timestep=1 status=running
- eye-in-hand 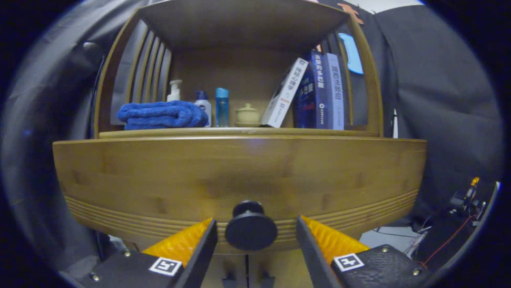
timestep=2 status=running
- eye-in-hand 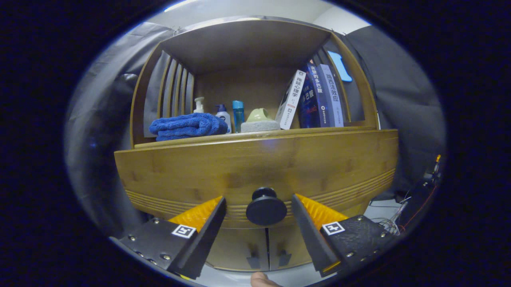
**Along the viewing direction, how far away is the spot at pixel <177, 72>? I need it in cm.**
33.7

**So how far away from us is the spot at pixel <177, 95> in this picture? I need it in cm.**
36.7

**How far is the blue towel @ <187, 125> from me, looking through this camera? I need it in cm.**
24.4

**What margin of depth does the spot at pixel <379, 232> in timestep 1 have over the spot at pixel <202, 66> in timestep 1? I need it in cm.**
16.6

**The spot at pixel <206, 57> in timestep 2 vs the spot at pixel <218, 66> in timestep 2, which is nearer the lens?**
spot at pixel <206, 57> in timestep 2

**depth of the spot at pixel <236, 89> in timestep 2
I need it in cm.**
52.8

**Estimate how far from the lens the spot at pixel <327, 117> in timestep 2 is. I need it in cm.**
35.3

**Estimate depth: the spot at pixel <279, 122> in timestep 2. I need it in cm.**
39.7

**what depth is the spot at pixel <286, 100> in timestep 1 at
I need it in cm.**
44.7

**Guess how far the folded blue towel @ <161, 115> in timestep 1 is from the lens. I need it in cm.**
28.4

